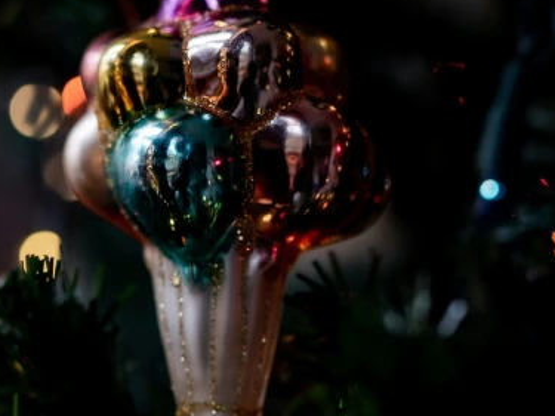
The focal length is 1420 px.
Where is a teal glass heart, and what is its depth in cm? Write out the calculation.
Pixel: (181, 184)
Endpoints: (157, 110), (210, 273)
Size in pixels = sqrt((210 - 157)^2 + (273 - 110)^2) = 171 px
Real size ≈ 3.3 cm
Depth = focal length * real size / size in pixels = 1420 * 3.3 / 171 = 27.4 cm
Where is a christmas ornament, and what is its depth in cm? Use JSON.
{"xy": [221, 176], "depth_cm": 27.5}
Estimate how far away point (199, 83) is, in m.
0.279
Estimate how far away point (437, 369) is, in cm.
25.9
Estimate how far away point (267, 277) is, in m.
0.292
